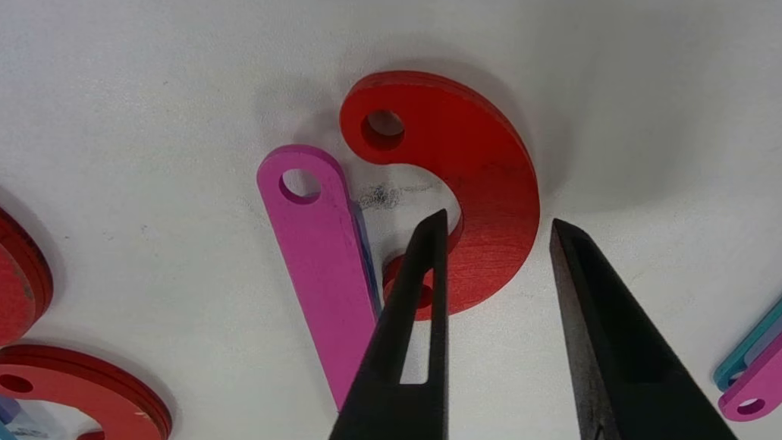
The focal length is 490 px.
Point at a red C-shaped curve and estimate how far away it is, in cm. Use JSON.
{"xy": [457, 139], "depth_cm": 11.2}
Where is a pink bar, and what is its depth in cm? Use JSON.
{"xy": [312, 222], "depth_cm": 12.0}
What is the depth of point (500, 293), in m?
0.15
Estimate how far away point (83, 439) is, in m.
0.19
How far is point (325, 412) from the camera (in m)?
0.19
